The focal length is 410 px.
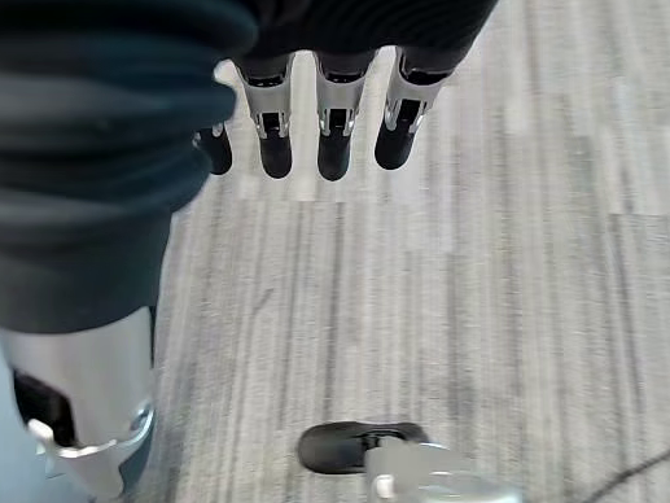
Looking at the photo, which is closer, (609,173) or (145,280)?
(145,280)

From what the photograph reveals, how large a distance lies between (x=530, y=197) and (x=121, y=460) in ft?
2.360

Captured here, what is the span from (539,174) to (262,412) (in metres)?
0.578

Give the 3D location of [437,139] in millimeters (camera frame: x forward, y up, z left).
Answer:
(723, 189, -170)

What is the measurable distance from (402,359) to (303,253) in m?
0.225

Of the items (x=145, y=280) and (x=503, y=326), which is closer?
(x=145, y=280)

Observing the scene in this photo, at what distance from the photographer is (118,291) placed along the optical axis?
0.182 feet

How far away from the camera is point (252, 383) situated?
60.2cm

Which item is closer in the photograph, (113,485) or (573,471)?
(113,485)

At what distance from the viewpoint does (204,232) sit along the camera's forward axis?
0.673m

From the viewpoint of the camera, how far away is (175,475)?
563 millimetres

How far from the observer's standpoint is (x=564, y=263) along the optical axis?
2.171 feet

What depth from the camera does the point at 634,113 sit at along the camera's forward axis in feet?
2.369

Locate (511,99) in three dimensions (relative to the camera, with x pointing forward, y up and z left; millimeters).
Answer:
(740, 256, -295)

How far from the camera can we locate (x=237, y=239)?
0.669 metres

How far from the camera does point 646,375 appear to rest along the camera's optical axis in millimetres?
611

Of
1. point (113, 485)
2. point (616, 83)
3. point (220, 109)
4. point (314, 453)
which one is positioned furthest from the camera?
point (616, 83)

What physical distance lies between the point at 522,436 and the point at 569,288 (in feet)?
0.754

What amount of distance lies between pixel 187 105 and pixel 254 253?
62.4 cm

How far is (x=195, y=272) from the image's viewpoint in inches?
25.73

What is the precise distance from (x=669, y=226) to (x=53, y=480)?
3.080 feet

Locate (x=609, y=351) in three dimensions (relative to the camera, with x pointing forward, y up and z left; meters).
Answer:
(0.622, -0.146, -0.392)

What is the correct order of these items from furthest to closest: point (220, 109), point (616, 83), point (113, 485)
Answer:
1. point (616, 83)
2. point (113, 485)
3. point (220, 109)
